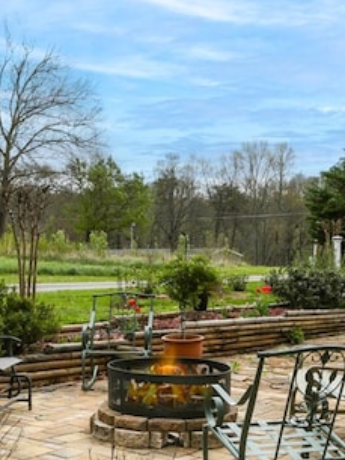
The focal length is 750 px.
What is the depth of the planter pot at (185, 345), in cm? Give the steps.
Endpoints: (162, 345), (203, 346)
True size ≈ 31.1 cm
Size in the image = √((203 − 162)² + (346 − 345)²) = 41 px
Depth = focal length × true size ÷ size in the image = 750 × 31.1 ÷ 41 = 568.9 cm
